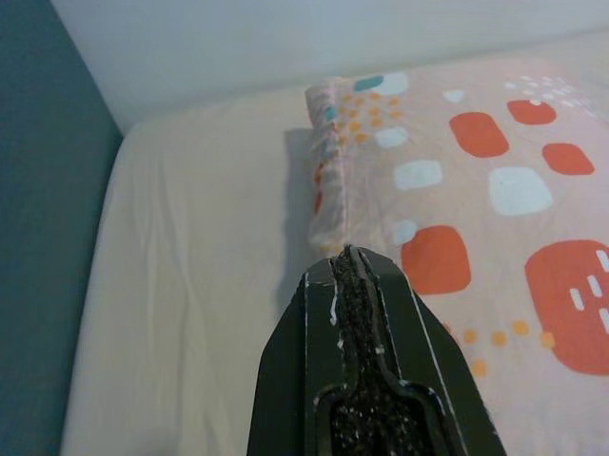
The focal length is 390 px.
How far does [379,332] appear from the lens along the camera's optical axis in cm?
6.9

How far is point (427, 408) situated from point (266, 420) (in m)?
0.025

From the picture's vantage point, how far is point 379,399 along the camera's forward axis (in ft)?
0.198

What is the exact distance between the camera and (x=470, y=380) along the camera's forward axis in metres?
0.063

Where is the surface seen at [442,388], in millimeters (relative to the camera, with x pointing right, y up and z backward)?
(20, -25, -61)

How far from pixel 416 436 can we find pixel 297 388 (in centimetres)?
1.9

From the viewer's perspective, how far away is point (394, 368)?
0.206 feet

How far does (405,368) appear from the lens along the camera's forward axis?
0.206 feet

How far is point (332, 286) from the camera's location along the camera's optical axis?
0.264ft

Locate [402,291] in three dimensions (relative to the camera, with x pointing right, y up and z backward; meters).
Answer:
(0.017, -0.012, -0.078)

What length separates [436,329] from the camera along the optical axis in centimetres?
7.1

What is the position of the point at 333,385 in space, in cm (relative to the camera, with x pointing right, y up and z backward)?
(0.3, -2.5, -6.1)

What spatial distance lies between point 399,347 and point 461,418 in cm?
1.4

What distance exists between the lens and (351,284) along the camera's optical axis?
0.081 metres

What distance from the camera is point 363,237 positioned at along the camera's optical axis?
258 mm
